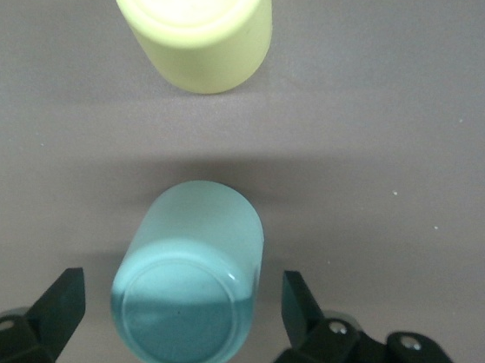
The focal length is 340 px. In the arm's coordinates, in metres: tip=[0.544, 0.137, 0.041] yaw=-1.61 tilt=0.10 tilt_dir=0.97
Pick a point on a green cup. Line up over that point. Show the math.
Green cup: at (189, 278)
Where the gripper would land: (186, 279)
Gap right in the picture ~ 0.007 m
Gap up in the picture ~ 0.018 m
Picture right, in the arm's axes = (cos(yaw), sin(yaw)) = (cos(-1.61), sin(-1.61)) = (-0.039, -0.999)
Picture up, in the arm's axes = (-sin(yaw), cos(yaw)) = (0.999, -0.039)
Move = gap right * picture right + gap up * picture up = 0.007 * (-0.039, -0.999) + 0.018 * (0.999, -0.039) = (0.018, -0.008) m
New position = tip + move = (0.544, 0.137) + (0.018, -0.008) = (0.562, 0.129) m
Length of the move = sqrt(0.018**2 + (-0.008)**2) = 0.01970 m
Lined up before moving (within 0.02 m)? 0.01970 < 0.02, so yes
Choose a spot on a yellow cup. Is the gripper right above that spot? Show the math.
Yellow cup: at (195, 16)
Where the gripper would land: (186, 279)
Gap right in the picture ~ 0.010 m
Gap up in the picture ~ 0.111 m
Picture right, in the arm's axes = (cos(yaw), sin(yaw)) = (cos(-1.61), sin(-1.61)) = (-0.039, -0.999)
Picture up, in the arm's axes = (-sin(yaw), cos(yaw)) = (0.999, -0.039)
Move = gap right * picture right + gap up * picture up = 0.010 * (-0.039, -0.999) + 0.111 * (0.999, -0.039) = (0.110, -0.014) m
New position = tip + move = (0.544, 0.137) + (0.110, -0.014) = (0.654, 0.123) m
Length of the move = sqrt(0.110**2 + (-0.014)**2) = 0.111 m
Lined up (within 0.02 m)? 0.111 >= 0.02, so no
